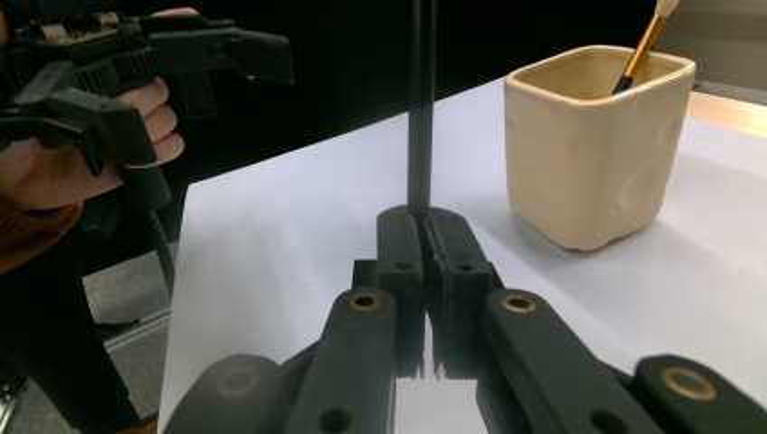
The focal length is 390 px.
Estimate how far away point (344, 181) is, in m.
0.420
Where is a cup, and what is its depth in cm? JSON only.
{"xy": [592, 140], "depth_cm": 21.3}
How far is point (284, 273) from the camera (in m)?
0.318
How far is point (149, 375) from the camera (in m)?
1.264
